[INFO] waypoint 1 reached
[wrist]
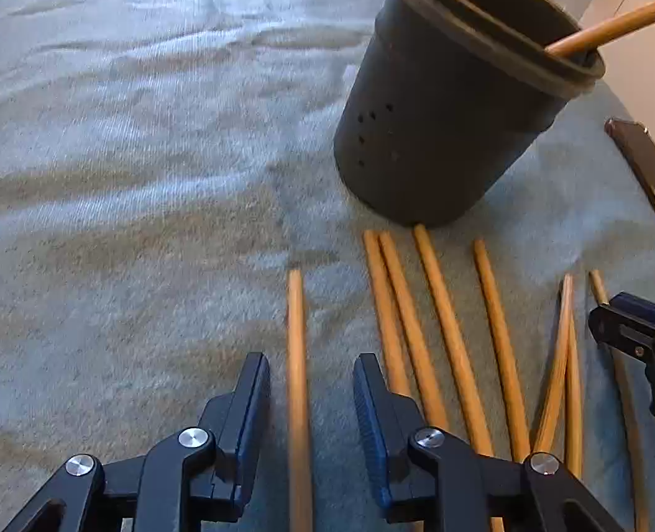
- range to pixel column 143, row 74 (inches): 7
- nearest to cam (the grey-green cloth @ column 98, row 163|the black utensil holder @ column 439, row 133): black utensil holder
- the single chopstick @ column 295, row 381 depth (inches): 5
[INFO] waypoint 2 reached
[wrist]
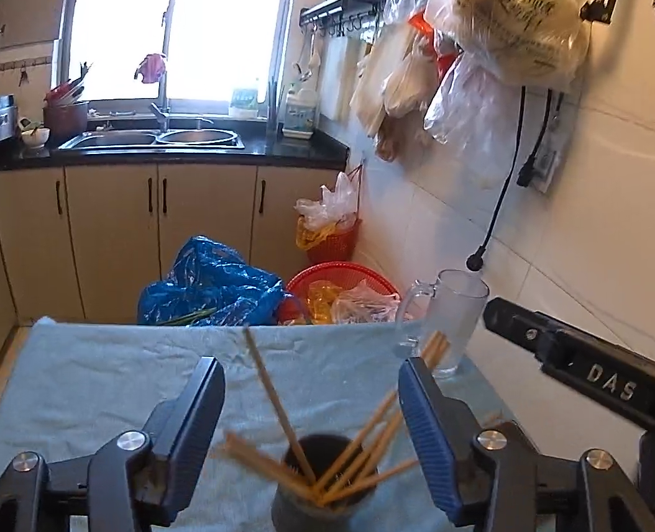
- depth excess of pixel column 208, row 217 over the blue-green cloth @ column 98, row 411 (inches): 40
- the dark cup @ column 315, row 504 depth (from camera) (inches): 10
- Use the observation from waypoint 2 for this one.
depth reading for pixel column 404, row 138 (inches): 40
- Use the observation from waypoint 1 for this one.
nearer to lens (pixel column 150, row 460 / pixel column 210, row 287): pixel column 150, row 460
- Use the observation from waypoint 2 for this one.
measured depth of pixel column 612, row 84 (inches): 17
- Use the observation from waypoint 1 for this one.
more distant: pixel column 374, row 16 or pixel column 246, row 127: pixel column 374, row 16
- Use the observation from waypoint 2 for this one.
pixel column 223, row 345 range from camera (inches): 21
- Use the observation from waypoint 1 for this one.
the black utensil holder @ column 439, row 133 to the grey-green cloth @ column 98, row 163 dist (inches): 6
